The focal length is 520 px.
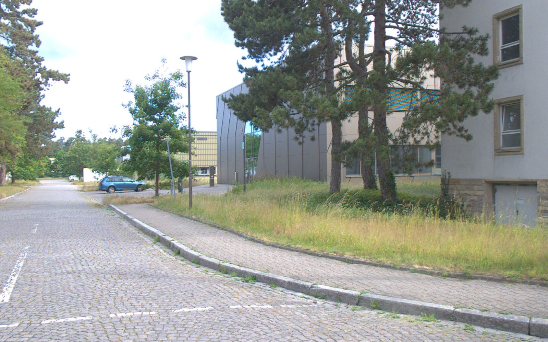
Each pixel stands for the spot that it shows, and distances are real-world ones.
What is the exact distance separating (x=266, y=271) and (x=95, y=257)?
374 cm

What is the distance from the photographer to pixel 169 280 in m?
7.91

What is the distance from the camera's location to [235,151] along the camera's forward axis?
182 feet

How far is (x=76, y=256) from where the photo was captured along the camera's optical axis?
10.2m

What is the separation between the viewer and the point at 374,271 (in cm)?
813

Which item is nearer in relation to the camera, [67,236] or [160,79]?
[67,236]

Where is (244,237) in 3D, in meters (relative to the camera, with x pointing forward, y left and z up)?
(12.02, 0.67, -1.46)

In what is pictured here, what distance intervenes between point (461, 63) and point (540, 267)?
13.8 m

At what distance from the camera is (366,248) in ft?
30.9

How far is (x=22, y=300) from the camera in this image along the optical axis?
6541 millimetres

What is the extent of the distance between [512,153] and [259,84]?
35.3 ft

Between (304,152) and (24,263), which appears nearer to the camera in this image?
(24,263)

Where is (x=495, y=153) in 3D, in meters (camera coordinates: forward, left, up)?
(22.47, -9.47, 0.71)

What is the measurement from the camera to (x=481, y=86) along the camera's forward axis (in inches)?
762

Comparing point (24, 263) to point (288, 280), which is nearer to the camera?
point (288, 280)

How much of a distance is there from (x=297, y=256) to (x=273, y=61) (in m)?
16.2

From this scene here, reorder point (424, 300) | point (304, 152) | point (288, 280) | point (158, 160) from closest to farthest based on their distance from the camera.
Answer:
point (424, 300) → point (288, 280) → point (158, 160) → point (304, 152)

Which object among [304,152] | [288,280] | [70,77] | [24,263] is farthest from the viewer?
[70,77]

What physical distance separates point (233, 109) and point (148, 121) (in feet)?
32.8

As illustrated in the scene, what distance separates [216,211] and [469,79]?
10.5 m

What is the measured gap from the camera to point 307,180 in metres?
36.1

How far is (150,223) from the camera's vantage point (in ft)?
53.4

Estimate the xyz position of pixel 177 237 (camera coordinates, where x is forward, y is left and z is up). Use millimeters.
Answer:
(12314, 2273, -1504)
